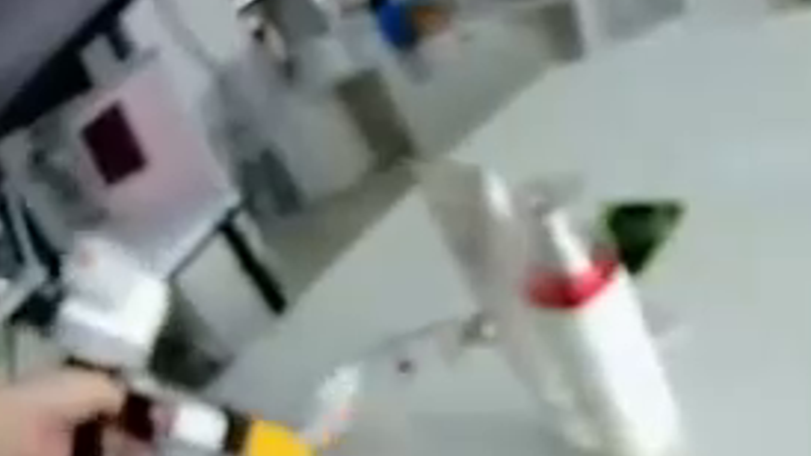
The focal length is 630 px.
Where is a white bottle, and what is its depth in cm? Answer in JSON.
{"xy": [581, 297], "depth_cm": 27.5}
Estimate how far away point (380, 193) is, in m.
3.556
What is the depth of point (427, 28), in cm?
299.9
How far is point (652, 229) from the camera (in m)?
0.538
